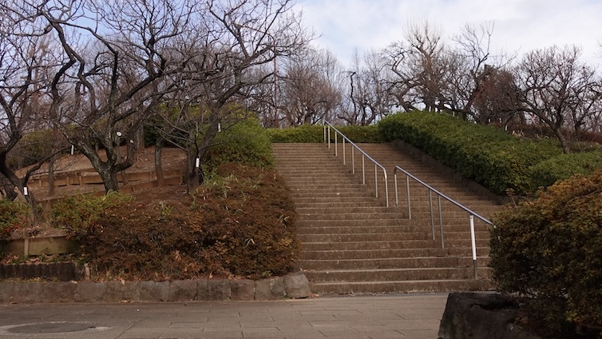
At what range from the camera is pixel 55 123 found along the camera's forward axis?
498 inches

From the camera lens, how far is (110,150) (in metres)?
13.3

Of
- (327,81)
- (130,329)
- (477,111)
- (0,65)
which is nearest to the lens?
(130,329)

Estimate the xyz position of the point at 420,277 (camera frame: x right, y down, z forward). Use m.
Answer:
(2.03, 1.83, 10.55)

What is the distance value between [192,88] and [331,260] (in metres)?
5.66

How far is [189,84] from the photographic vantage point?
13.9 m

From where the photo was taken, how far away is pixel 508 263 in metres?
3.73

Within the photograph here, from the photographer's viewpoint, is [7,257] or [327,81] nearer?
[7,257]

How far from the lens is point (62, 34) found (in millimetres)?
12266

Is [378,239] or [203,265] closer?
[203,265]

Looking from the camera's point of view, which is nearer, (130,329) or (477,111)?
(130,329)

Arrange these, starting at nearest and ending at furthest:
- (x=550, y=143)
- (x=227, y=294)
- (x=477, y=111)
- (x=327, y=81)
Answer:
1. (x=227, y=294)
2. (x=550, y=143)
3. (x=477, y=111)
4. (x=327, y=81)

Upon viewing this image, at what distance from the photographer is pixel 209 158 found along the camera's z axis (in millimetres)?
16330

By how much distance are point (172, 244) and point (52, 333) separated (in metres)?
3.43

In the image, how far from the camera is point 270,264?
9621 mm

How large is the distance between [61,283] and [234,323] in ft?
12.3

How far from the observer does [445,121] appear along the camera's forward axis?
2069 centimetres

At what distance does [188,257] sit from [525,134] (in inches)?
819

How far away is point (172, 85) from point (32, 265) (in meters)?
5.03

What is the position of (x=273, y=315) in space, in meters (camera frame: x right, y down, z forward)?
(-0.35, 1.81, 7.65)

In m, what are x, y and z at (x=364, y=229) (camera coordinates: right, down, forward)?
(1.31, 1.25, 12.79)

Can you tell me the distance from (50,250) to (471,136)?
1210cm

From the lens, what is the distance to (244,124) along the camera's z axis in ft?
58.6
